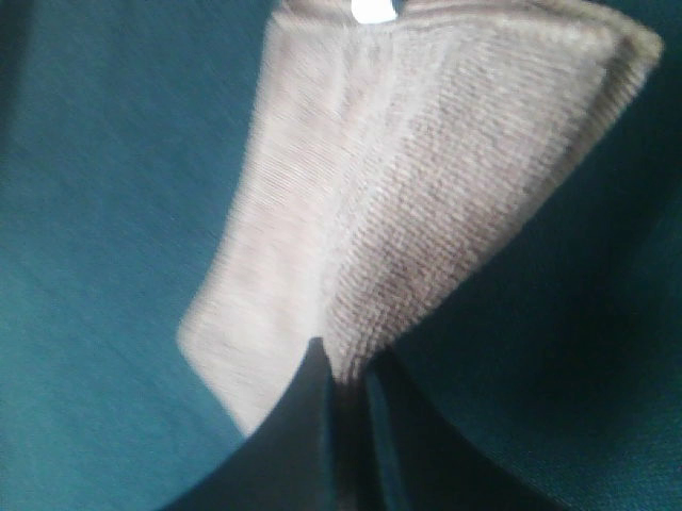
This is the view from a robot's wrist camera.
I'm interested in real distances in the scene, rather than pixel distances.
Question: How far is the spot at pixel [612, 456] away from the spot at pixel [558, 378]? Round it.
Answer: ~3 cm

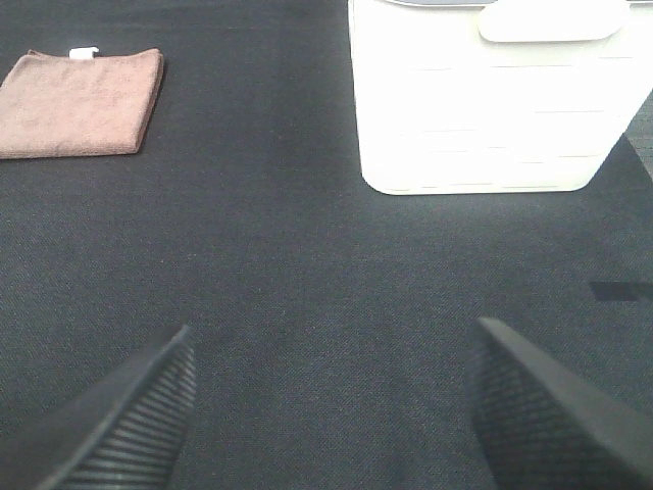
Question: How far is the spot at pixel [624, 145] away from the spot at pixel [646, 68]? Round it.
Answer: ~19 cm

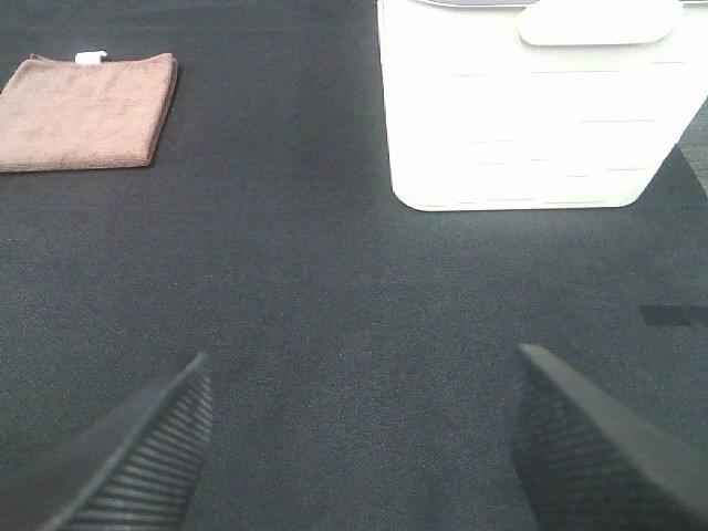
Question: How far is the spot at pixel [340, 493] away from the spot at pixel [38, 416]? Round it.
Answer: ~20 cm

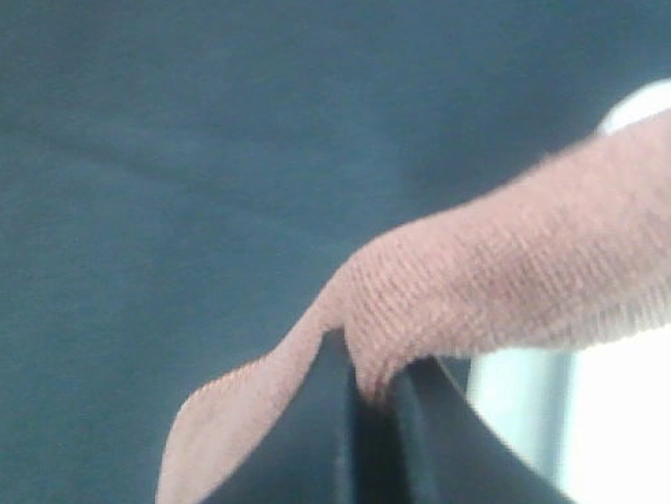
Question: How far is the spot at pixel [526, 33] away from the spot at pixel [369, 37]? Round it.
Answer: ~14 cm

